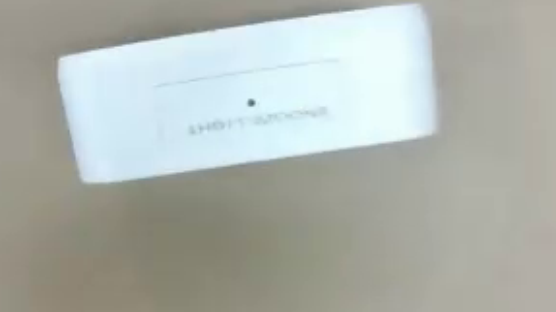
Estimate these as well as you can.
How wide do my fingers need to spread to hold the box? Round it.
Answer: Roughly 0.05 metres.
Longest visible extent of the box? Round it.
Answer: I'd put the box at 0.13 metres.
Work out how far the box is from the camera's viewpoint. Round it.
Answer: Somewhere near 0.24 metres.
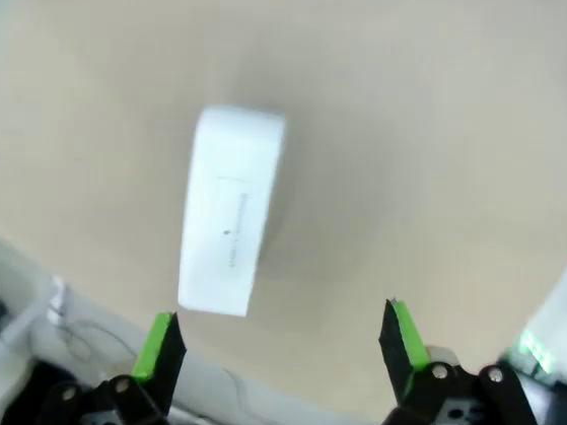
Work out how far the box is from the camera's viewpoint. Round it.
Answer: Somewhere near 0.21 metres.
